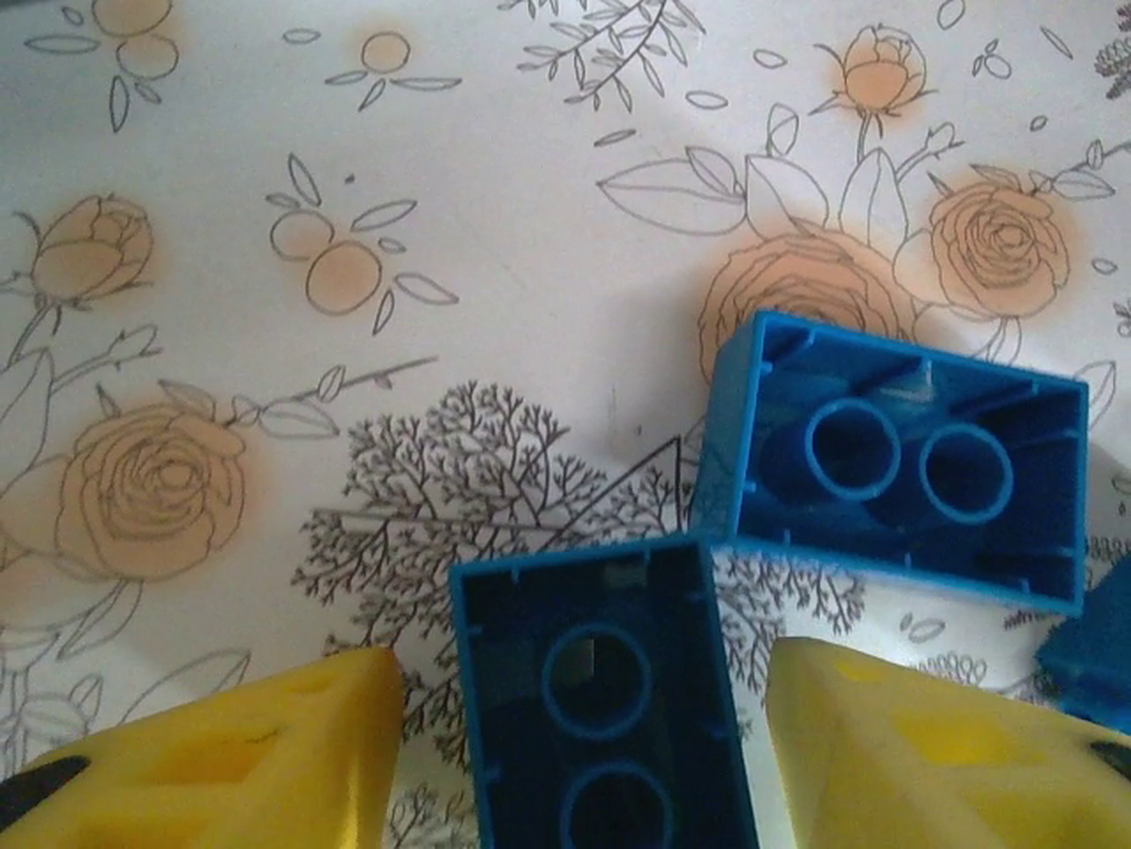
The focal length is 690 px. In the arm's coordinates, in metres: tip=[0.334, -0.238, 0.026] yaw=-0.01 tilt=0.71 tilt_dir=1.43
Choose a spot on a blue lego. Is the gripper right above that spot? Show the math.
Blue lego: pixel (603, 729)
Where the gripper would land: (584, 677)
Gap right in the image ≈ 0.001 m
Gap up in the image ≈ -0.004 m
Image right, in the arm's axes = (cos(yaw), sin(yaw)) = (cos(-0.01), sin(-0.01)) = (1.000, -0.010)
Image up, in the arm's axes = (-sin(yaw), cos(yaw)) = (0.010, 1.000)
Move = gap right × image right + gap up × image up = 0.001 × (1.000, -0.010) + (-0.004) × (0.010, 1.000) = (0.001, -0.004) m
Target = tip + move = (0.334, -0.238) + (0.001, -0.004) = (0.335, -0.242) m
Length of the move = √(0.001² + (-0.004)²) = 0.004 m
Lined up (within 0.02 m)? 0.004 < 0.02, so yes
